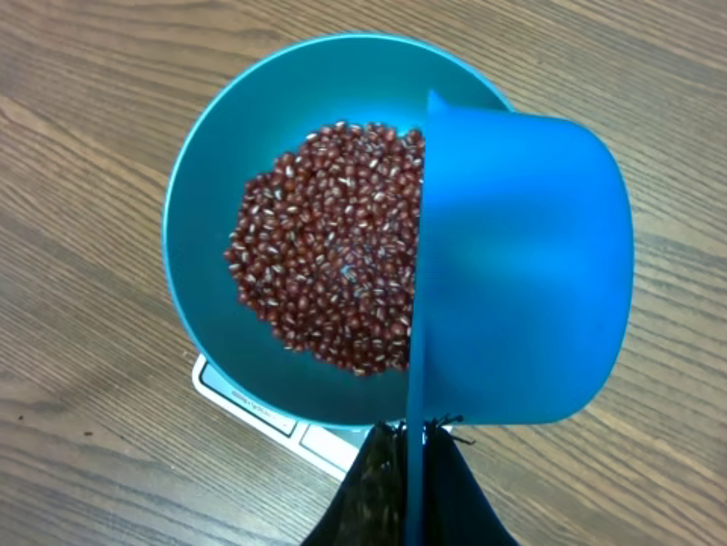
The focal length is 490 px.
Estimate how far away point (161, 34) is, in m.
0.326
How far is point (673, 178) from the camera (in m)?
0.295
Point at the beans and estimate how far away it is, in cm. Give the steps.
Location: (330, 243)
Endpoints: (312, 355), (330, 125)
Apparent size = √((330 − 312)² + (355 − 125)²) = 231 px
Physical size ≈ 11.9 cm
Distance = focal length × physical size ÷ apparent size = 490 × 11.9 ÷ 231 = 25.2 cm
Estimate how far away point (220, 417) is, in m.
0.311
